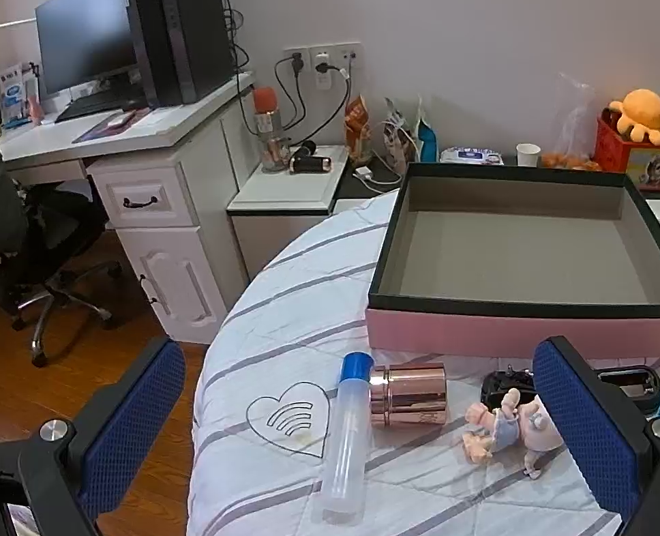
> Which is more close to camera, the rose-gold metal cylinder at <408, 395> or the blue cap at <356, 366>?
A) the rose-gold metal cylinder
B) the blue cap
A)
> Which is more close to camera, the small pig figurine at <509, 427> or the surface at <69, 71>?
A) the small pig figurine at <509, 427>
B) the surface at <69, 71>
A)
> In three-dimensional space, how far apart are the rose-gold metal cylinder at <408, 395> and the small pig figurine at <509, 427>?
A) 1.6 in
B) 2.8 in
B)
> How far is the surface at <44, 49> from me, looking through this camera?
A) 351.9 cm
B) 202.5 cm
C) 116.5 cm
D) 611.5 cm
C)
